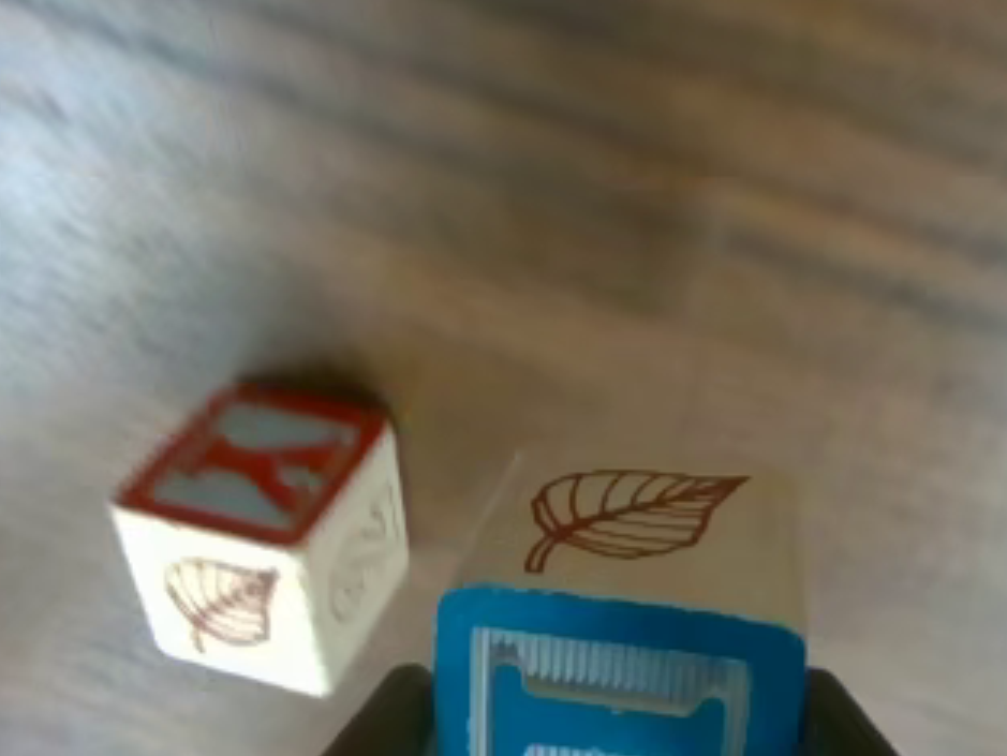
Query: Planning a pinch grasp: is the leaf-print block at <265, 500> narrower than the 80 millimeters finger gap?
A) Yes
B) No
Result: A
